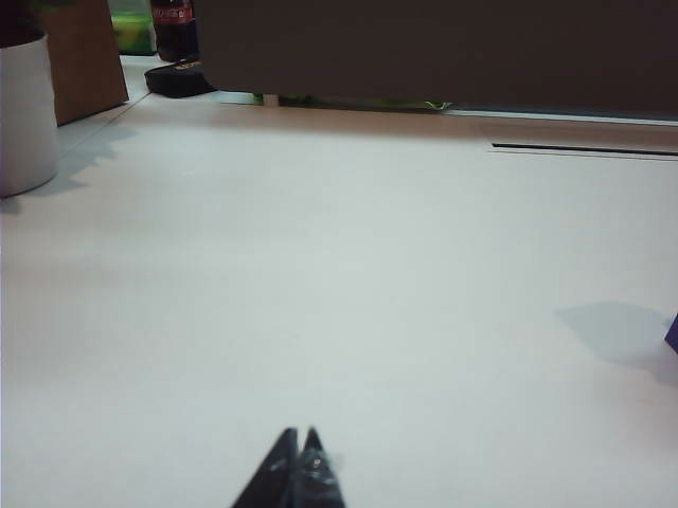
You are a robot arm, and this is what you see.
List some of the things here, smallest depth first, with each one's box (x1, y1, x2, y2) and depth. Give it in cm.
white plant pot: [0, 36, 57, 198]; 45.5 cm
brown cardboard box: [43, 0, 128, 125]; 65.6 cm
dark brown panel: [196, 0, 678, 115]; 69.2 cm
cola bottle: [150, 0, 198, 61]; 94.0 cm
green plastic container: [109, 0, 156, 55]; 98.9 cm

